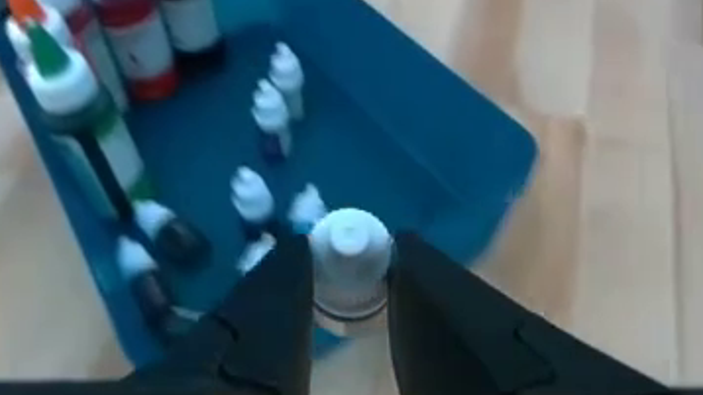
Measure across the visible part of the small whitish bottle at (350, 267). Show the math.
True size ≈ 2.0 cm
Edges: (350, 209), (350, 321)
Size in the image = 321 − 209 = 112 px
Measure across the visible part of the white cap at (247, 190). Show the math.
True size ≈ 2.6 cm
Edges: (237, 169), (262, 218)
Size in the image = √((262 − 237)² + (218 − 169)²) = 55 px
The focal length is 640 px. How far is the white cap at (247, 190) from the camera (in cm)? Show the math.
Distance from the camera = focal length × true size / size in the image = 640 × 2.6 / 55 = 30.3 cm
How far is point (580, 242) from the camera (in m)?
0.310
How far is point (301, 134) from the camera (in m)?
0.375
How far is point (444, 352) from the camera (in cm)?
7.4
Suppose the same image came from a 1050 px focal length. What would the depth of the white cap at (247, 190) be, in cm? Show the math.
Distance from the camera = focal length × true size / size in the image = 1050 × 2.6 / 55 = 49.6 cm
